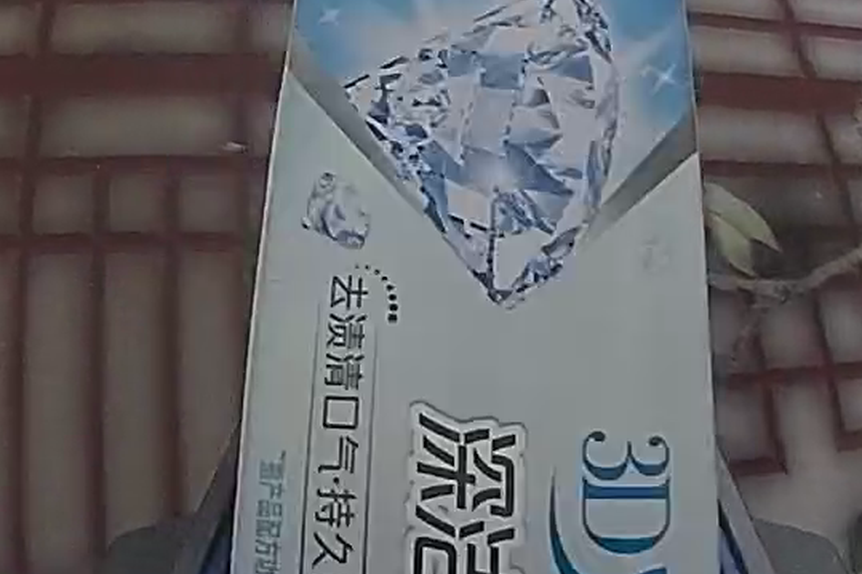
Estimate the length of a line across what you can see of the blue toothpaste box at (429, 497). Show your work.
Real size ≈ 4.6 cm
Opposite edges: (239, 491), (715, 507)
Apparent size = √((715 − 239)² + (507 − 491)²) = 476 px
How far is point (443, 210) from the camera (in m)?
0.101
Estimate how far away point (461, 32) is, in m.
0.110
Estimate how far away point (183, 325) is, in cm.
17.4
